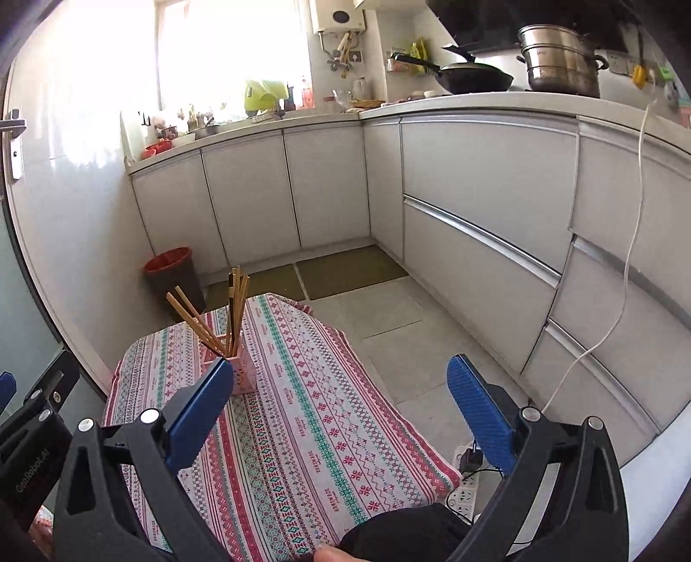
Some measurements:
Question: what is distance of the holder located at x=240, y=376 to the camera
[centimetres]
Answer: 44.3 cm

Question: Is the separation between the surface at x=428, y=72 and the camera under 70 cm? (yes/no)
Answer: No

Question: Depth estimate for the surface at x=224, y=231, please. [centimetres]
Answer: 125.2 cm

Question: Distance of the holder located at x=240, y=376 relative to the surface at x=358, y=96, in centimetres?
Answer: 174.6 cm

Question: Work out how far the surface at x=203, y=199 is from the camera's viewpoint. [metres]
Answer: 1.131 m

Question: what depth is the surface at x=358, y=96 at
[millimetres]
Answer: 1427 mm

